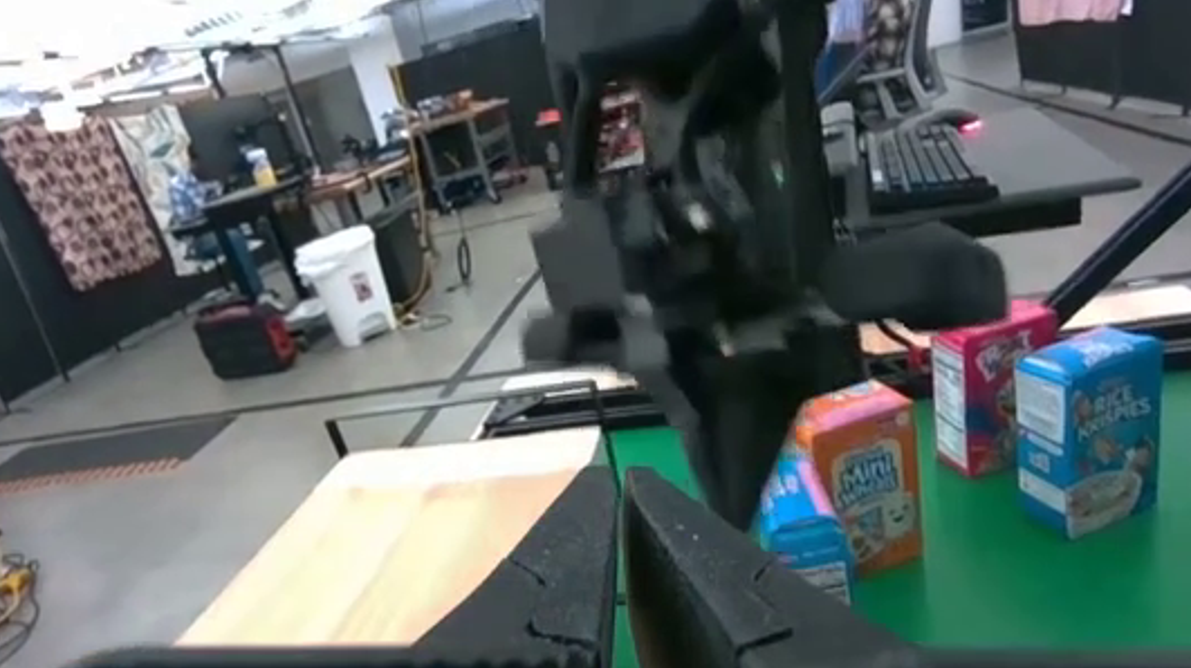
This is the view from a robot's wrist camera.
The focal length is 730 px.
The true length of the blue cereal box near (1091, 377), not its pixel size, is 0.133 metres.
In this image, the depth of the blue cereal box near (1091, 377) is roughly 0.438 metres.
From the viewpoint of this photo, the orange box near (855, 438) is 0.457 metres away.
